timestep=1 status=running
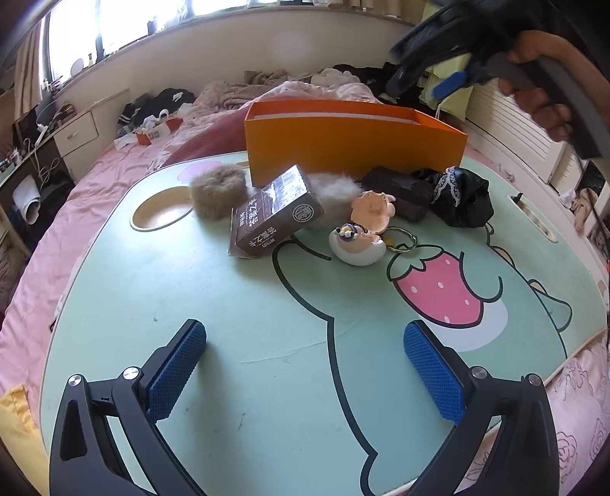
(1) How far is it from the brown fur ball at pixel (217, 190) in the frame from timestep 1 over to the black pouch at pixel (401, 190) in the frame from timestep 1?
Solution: 143 millimeters.
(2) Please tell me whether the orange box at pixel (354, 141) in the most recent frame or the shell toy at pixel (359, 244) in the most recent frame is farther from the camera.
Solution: The orange box.
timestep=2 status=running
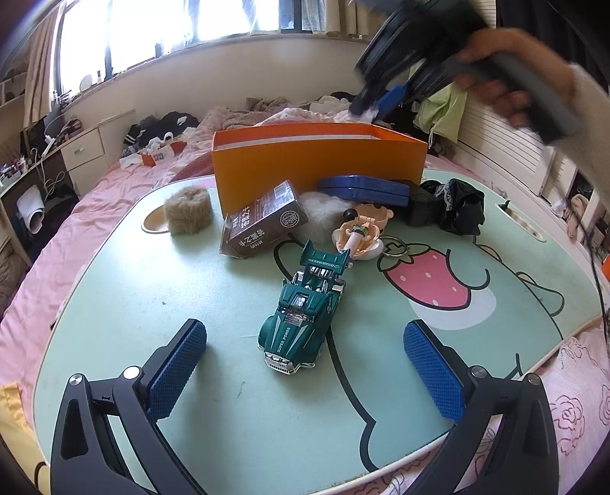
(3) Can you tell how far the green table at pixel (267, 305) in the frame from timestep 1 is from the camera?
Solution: 127 millimeters.
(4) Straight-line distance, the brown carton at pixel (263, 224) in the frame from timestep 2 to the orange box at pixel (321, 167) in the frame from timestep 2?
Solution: 94 millimeters.
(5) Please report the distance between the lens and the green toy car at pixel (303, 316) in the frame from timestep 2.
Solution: 100 millimeters.
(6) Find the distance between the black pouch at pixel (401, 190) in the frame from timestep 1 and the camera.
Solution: 170 millimeters.
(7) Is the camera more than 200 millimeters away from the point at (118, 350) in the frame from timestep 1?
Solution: Nope.
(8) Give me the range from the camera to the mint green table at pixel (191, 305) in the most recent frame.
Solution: 130 millimeters.
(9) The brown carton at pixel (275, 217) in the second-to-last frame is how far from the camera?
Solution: 130 millimeters.
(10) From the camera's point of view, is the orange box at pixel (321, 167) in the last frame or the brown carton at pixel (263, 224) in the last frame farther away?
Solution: The orange box.
